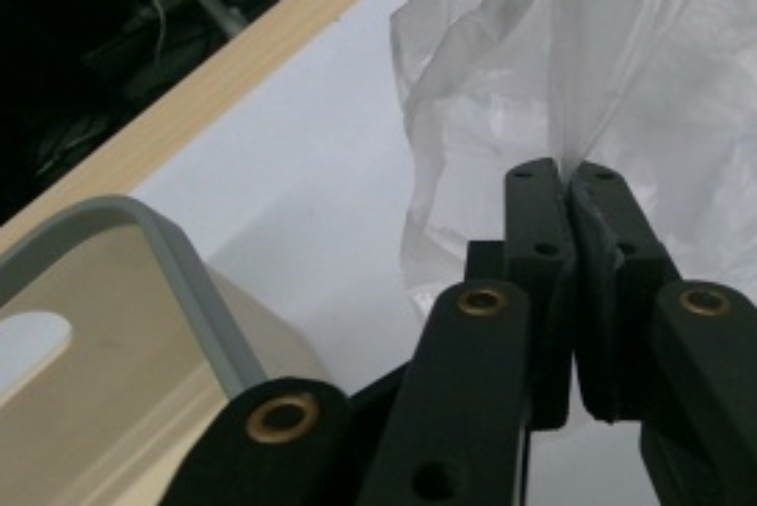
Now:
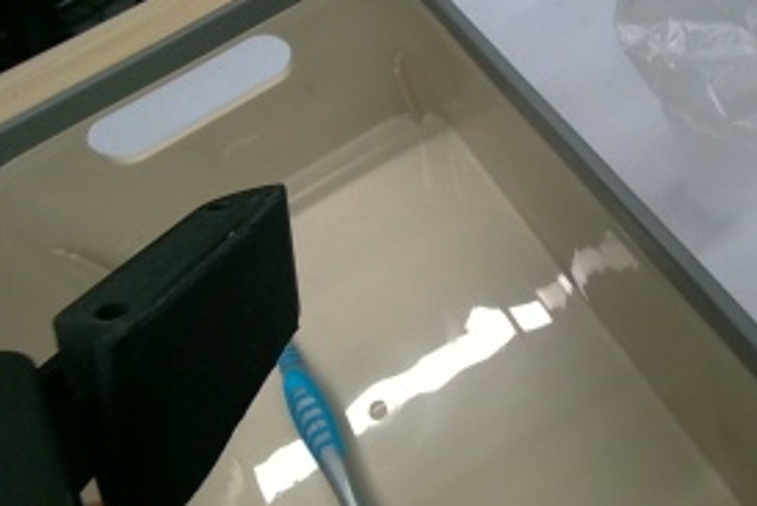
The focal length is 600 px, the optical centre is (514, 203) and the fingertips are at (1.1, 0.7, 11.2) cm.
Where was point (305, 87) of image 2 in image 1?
[102, 343]
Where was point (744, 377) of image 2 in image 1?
out of view
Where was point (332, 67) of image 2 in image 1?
[126, 316]
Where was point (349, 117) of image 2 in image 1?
[168, 361]
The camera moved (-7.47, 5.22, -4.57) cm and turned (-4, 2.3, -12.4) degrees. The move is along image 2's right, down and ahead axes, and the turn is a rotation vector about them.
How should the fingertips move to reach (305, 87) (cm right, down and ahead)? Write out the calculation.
Match in image 1: (102, 343)
Lens distortion: small
Corrected for the turn = (102, 343) rotated by (4, -2.3, 12.4) degrees = (53, 208)
Shift in x = 53 - 305 = -252 px
Pixels from centre = 53 - 514 = -461 px
Depth = (focal length * move right - pixels from centre * move ahead) / shift = (600 * (-7.47) - (-461) * (-4.57)) / (-252) = (-4482 - 2106.77) / (-252) = -6588.77 / (-252) = 26.1 cm
Right of the camera = (x - centre x) * depth / focal length = (305 - 514) * 26.1 / 600 = -9.1 cm
Down from the camera = (y - centre y) * depth / focal length = (87 - 203) * 26.1 / 600 = -5.0 cm
Offset = (right, down, depth) - fingertips = (-9.1, -5.0, 26.1) - (1.1, 0.7, 11.2) = (-10.2, -5.7, 14.9) cm
Would closing now pinch that exact spot? no
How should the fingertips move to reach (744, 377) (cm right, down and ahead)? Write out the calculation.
Match in image 1: out of view, so can't triangulate
Depth ≈ 13.9 cm
Right of the camera = (x - centre x) * depth / focal length = (744 - 514) * 13.9 / 600 = 5.3 cm
Down from the camera = (y - centre y) * depth / focal length = (377 - 203) * 13.9 / 600 = 4.0 cm
Offset = (right, down, depth) - fingertips = (5.3, 4.0, 13.9) - (1.1, 0.7, 11.2) = (4.2, 3.3, 2.7) cm
Would closing now pinch that exact spot? no
